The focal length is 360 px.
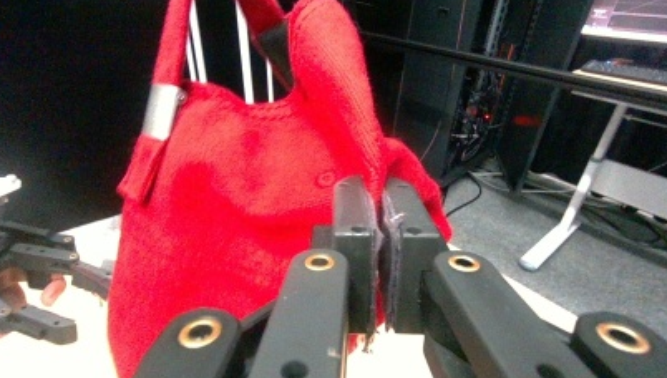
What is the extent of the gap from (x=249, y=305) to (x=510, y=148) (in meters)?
2.020

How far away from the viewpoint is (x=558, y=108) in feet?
6.192

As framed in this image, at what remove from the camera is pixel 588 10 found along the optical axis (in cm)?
128.6

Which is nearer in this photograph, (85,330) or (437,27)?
(85,330)

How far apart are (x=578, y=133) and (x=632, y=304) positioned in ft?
2.997

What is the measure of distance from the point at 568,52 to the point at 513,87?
0.574 m

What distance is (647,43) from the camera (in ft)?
4.050

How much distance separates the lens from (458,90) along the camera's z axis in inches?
62.69

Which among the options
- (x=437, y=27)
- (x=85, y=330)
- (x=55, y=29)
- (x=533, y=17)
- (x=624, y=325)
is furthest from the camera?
(x=533, y=17)

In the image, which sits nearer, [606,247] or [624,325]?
[624,325]

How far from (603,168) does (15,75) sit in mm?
1929

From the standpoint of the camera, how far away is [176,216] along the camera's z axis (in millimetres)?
120

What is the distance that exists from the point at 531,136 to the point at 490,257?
0.570m

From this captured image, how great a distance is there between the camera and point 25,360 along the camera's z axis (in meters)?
0.411

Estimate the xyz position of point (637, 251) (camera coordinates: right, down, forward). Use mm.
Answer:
(1356, 277, 1589)

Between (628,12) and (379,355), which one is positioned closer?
(379,355)

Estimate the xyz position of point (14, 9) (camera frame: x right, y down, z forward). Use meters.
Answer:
(-0.622, -0.351, 0.704)

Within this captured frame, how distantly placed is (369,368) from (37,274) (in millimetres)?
348

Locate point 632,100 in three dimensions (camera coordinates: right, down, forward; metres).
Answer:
(0.749, -0.222, 0.893)

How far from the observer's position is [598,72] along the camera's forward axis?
117.0cm

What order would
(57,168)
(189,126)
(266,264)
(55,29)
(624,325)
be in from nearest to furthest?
(624,325), (266,264), (189,126), (55,29), (57,168)

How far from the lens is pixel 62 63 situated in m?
0.793

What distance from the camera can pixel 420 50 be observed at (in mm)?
1275
